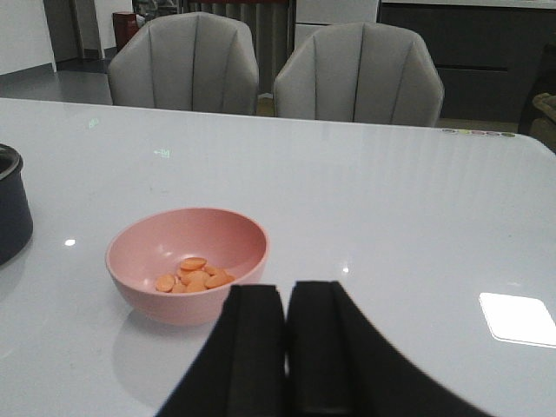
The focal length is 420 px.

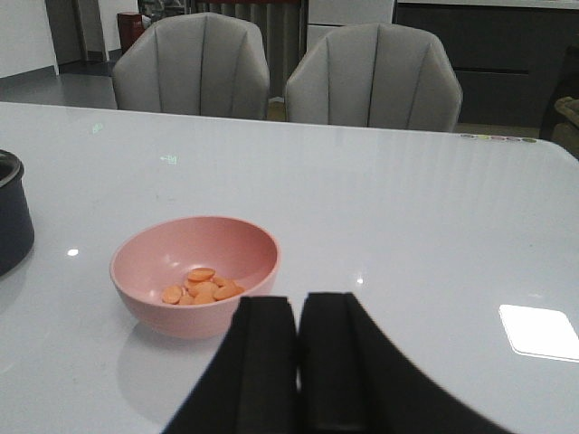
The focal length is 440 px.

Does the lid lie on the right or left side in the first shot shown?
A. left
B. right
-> A
